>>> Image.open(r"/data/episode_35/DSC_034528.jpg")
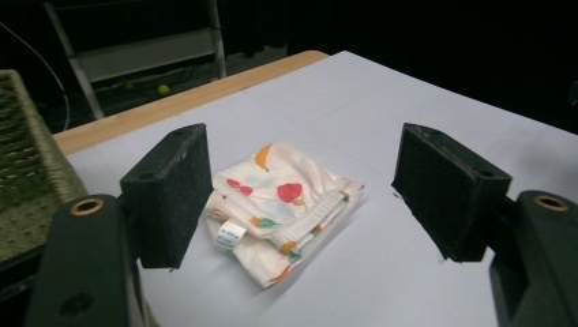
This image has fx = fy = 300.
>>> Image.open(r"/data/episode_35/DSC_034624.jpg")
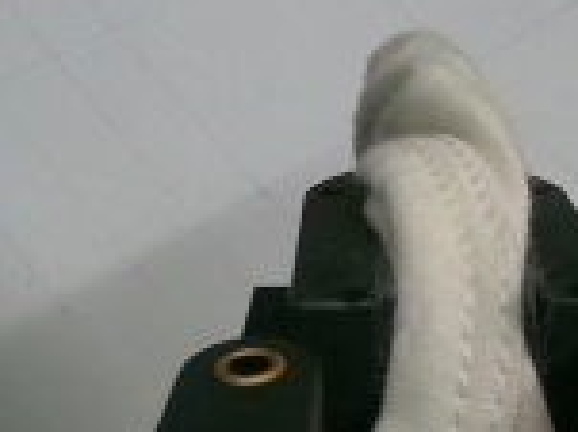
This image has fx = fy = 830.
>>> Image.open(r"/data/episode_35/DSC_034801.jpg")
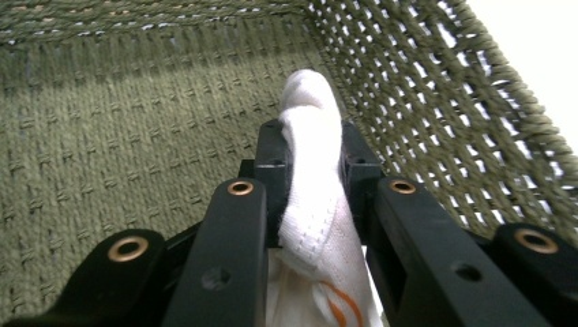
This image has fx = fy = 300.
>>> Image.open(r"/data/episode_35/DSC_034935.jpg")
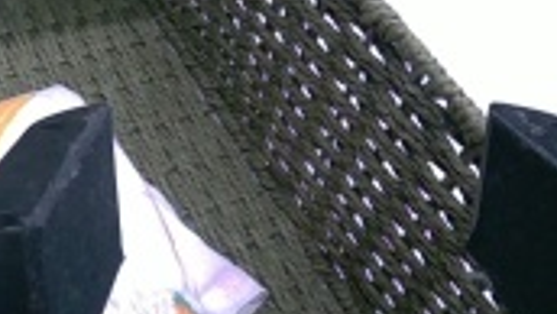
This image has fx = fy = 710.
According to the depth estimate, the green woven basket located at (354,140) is twenty-four centimetres from the camera.
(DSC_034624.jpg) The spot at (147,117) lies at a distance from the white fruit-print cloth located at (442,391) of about twenty-eight centimetres.
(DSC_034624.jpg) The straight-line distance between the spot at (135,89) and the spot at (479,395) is thirty centimetres.
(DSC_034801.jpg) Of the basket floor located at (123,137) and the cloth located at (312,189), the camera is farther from the basket floor.
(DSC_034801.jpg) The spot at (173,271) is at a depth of seven centimetres.
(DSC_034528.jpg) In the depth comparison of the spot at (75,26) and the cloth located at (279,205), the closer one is the cloth located at (279,205).
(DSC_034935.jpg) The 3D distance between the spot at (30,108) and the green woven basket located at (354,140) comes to thirteen centimetres.
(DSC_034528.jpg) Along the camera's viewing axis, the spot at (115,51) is one hundred forty-nine centimetres out.
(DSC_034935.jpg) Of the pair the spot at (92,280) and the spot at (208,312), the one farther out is the spot at (208,312).
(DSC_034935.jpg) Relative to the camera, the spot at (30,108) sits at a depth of twenty-eight centimetres.
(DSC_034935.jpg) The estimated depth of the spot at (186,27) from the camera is thirty-four centimetres.
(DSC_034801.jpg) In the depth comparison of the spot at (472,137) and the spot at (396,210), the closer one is the spot at (396,210).
